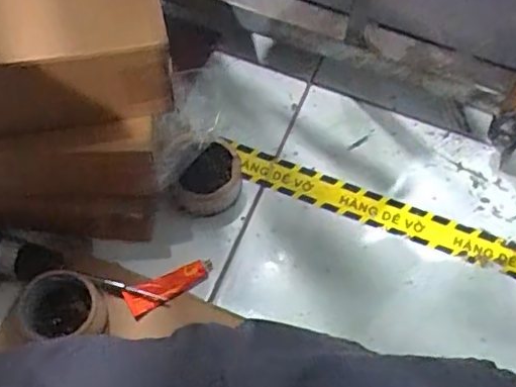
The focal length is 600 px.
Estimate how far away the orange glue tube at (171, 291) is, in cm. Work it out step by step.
Endpoints: (128, 309), (209, 261)
Actual span: about 11.4 cm
Apparent span = sqrt((209 - 128)^2 + (309 - 261)^2) = 94 px
Depth = focal length * actual span / apparent span = 600 * 11.4 / 94 = 72.8 cm
